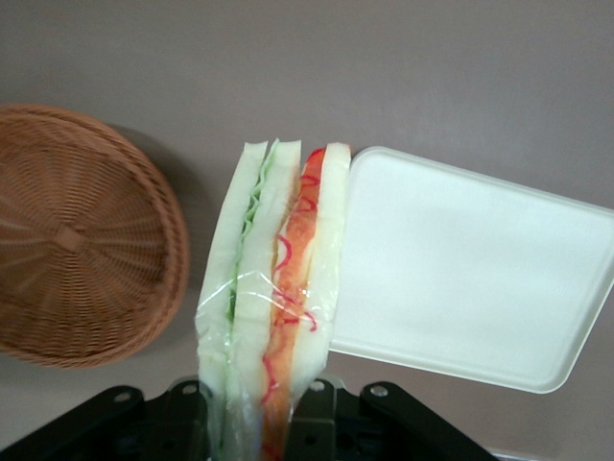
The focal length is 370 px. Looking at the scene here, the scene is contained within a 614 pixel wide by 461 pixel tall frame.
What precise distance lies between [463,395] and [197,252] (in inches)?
16.45

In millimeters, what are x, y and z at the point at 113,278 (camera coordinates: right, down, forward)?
(-240, 52, 453)

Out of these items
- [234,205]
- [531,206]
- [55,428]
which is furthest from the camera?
[531,206]

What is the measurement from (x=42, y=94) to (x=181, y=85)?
0.155 m

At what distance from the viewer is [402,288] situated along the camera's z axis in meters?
0.481

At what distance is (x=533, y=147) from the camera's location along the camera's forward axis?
1.465 feet

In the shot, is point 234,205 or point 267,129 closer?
point 234,205

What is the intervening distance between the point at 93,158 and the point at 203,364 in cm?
38.5

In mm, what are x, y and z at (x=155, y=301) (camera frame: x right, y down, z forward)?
(-186, 79, 449)

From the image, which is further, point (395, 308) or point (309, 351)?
point (395, 308)

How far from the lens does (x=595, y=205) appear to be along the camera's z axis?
0.465 m

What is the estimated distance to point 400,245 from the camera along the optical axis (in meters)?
0.467

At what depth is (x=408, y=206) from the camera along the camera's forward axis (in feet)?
1.496

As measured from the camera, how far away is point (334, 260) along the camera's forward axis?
14.2 centimetres

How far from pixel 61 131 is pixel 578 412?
76.4cm

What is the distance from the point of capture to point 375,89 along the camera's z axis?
0.425 meters

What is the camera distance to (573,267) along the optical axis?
483 millimetres

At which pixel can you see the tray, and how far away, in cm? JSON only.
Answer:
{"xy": [461, 268], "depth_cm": 47.7}
